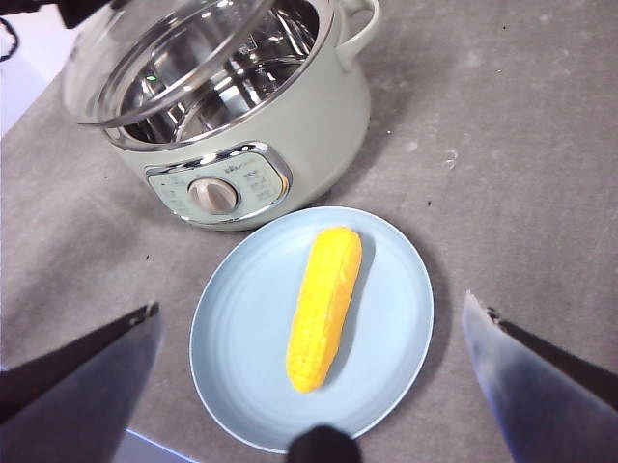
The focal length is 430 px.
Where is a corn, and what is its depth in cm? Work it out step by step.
Position in the image: (325, 305)
Edges: (300, 391), (343, 226)
Apparent size = √((343 - 300)² + (391 - 226)²) = 171 px
Real size ≈ 13.1 cm
Depth = focal length · real size / apparent size = 430 · 13.1 / 171 = 32.9 cm
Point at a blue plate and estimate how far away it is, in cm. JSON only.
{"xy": [396, 338], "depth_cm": 32.2}
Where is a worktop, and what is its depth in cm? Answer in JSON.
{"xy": [521, 174], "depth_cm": 36.7}
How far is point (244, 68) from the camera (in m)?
0.497
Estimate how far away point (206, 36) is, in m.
0.471
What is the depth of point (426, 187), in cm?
39.3
